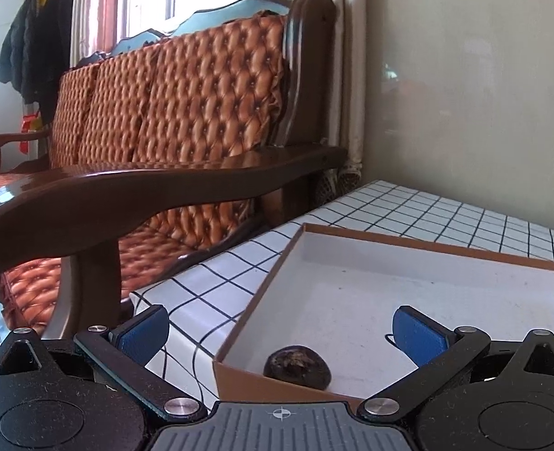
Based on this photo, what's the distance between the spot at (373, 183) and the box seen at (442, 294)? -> Approximately 40.8 cm.
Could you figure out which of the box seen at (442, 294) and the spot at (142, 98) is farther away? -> The spot at (142, 98).
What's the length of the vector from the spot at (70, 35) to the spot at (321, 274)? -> Approximately 214.1 cm.
